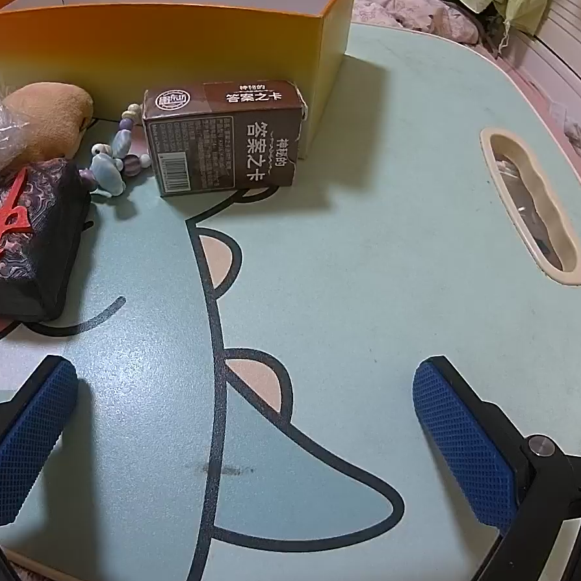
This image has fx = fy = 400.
Which is the more distant of the brown card box and the dark pouch? Answer: the brown card box
Looking at the brown card box, how wide is it in centimetres? Answer: 5.5 centimetres
